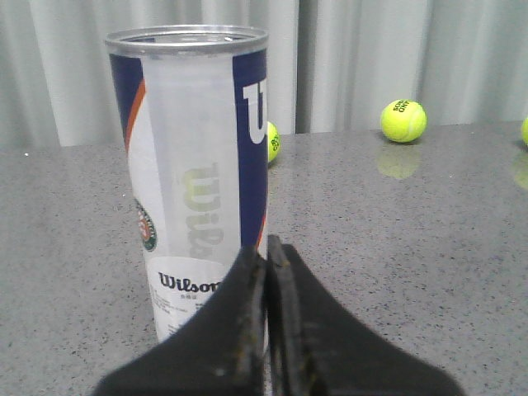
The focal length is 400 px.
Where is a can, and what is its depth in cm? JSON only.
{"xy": [190, 82], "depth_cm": 16.8}
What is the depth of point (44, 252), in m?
0.389
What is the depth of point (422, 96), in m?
0.734
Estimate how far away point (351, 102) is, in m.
0.707
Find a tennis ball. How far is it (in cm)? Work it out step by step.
Pixel: (404, 119)
Opposite edges: (403, 100), (403, 142)
Span in pixels = 142 - 100 = 42 px
Actual span ≈ 6.3 cm
Depth = focal length × actual span / span in pixels = 400 × 6.3 / 42 = 60.0 cm
